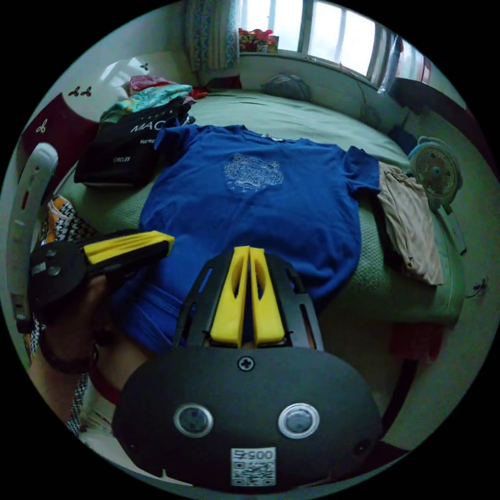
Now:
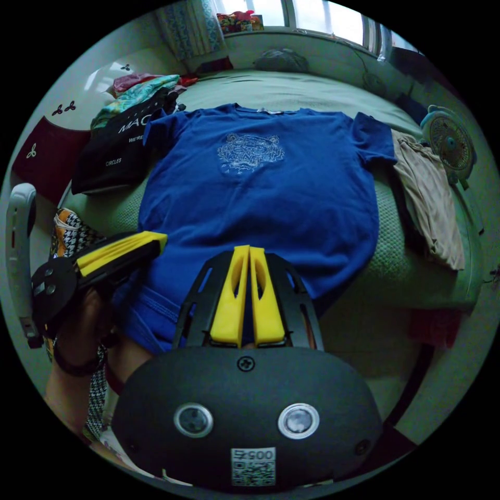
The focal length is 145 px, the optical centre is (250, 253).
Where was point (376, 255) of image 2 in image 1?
[358, 270]
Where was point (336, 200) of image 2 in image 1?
[326, 222]
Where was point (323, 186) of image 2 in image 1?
[315, 209]
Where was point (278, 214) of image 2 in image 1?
[276, 230]
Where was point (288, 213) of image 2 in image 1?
[285, 230]
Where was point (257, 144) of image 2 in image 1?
[260, 167]
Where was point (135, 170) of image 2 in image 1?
[142, 171]
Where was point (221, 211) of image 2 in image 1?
[225, 222]
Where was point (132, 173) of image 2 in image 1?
[138, 174]
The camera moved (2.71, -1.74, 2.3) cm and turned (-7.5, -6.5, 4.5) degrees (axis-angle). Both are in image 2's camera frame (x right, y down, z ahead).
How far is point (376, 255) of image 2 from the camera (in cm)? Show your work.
Same point in image 1: (358, 270)
Lens distortion: too large to triangulate
Depth ~ 19.4 cm
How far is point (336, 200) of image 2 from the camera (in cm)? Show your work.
Same point in image 1: (326, 222)
Lens distortion: too large to triangulate
Depth ~ 21.4 cm
